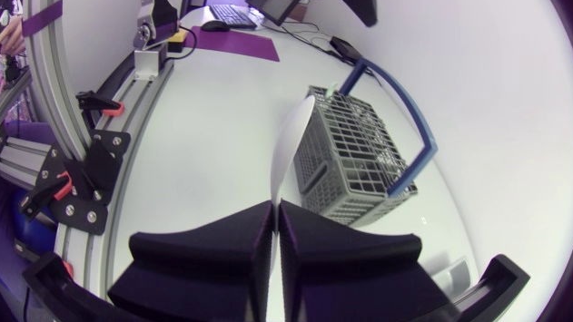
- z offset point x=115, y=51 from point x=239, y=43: 582 millimeters.
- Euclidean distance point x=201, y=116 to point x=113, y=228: 265 millimeters.
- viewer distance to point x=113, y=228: 188 millimeters.
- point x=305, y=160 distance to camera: 346 millimeters.
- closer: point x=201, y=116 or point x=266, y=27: Point x=201, y=116.
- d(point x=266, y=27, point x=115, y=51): 1589 millimeters.
